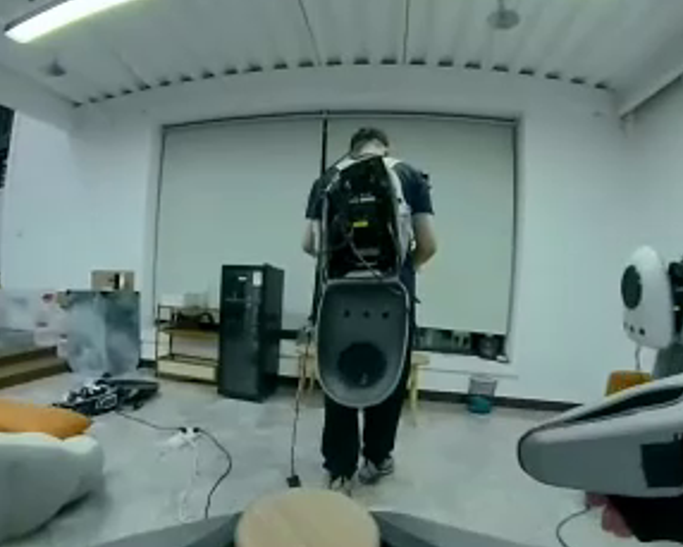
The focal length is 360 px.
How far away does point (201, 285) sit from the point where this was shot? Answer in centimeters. 359.7 centimeters
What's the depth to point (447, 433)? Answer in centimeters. 232.5 centimeters
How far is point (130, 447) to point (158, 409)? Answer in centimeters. 64.2 centimeters
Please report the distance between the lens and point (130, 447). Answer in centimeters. 158.9 centimeters
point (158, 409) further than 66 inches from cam yes
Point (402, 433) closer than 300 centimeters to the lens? yes
